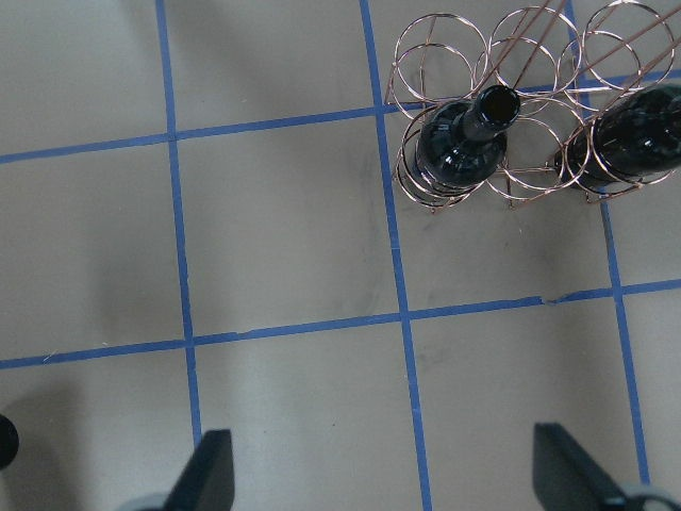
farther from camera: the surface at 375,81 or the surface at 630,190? The surface at 375,81
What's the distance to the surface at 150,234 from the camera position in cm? 56.2 cm
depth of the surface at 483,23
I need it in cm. 57.2 cm
